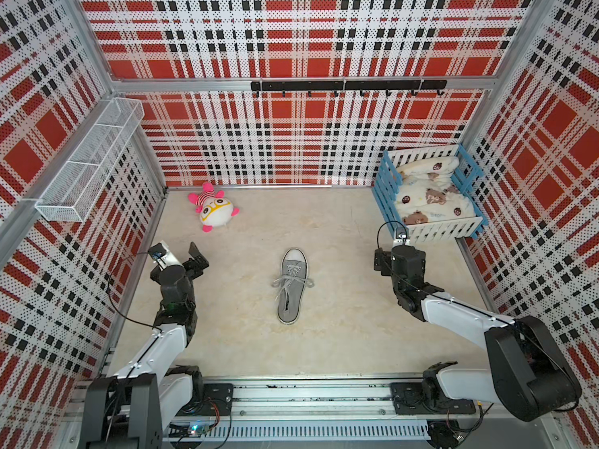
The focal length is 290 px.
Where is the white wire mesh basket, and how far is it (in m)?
(65, 200), 0.690 m
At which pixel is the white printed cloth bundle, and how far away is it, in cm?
(426, 192), 105.9 cm
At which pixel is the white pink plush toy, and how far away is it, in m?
(213, 209), 1.064 m
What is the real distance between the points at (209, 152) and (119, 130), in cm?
40.4
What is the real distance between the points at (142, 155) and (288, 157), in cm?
55.0
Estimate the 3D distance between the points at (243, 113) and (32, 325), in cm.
81.5
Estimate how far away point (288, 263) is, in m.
0.97
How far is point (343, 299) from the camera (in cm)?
93.7
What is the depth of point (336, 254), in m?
1.09
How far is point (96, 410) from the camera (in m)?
0.41
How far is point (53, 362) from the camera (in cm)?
70.6
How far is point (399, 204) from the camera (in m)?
1.07
